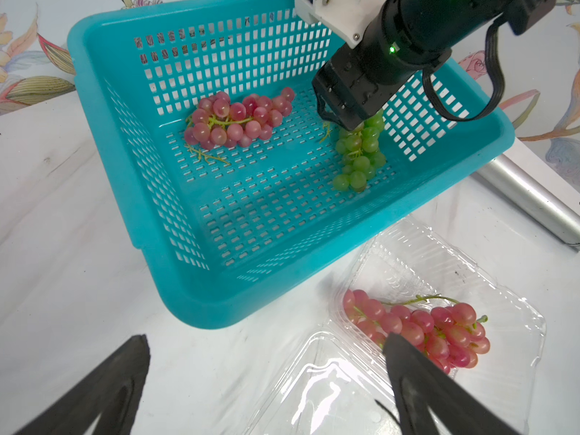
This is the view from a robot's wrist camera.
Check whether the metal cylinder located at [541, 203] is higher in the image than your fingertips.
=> Yes
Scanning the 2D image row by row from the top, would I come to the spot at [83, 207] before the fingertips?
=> Yes
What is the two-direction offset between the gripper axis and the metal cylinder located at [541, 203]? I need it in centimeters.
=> Right 35.5 cm, down 4.5 cm
